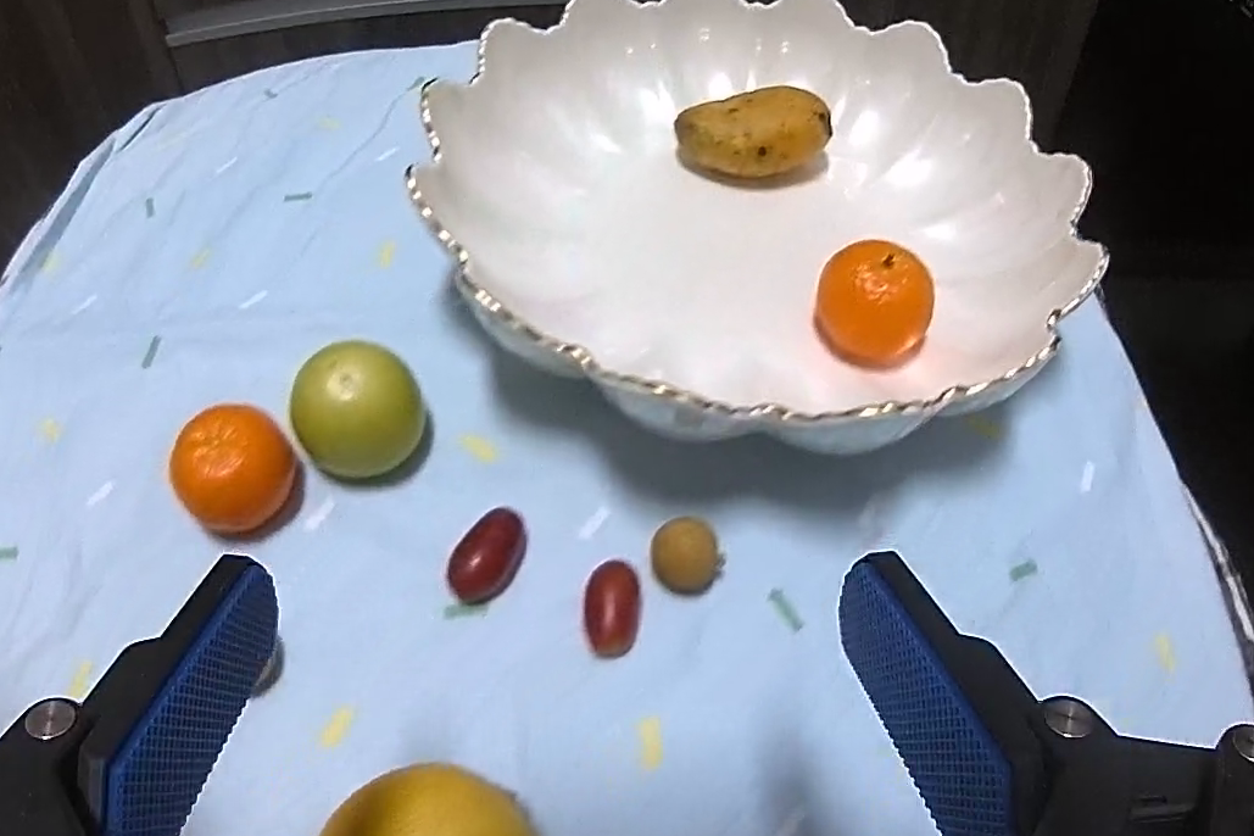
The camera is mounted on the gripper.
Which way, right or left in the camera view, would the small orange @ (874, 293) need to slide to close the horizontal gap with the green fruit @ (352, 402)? Left.
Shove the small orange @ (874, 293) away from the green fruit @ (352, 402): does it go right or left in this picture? Right.
